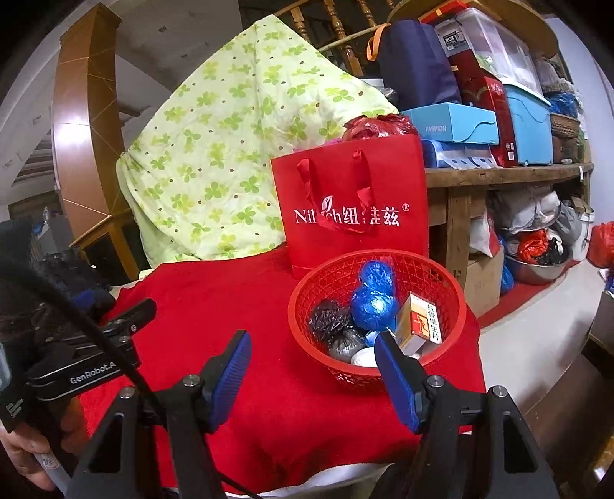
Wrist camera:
How wide should I open the fingers to get around the blue wrapper at pixel (376,274)? In millimetres, please. Tell me briefly. Answer: Just about 49 mm.
Quick one: depth of the blue wrapper at pixel (376,274)? In millimetres, please. Tell me briefly. Answer: The camera is 318 mm from the blue wrapper at pixel (376,274).
Compare the bag at pixel (348,196) with the red basket: which one is closer to the camera? Tell me briefly. Answer: The red basket.
Please estimate how far the bag at pixel (348,196) lies from the red basket at pixel (418,274). In millimetres, please. Tell me briefly. Answer: Close to 206 mm.
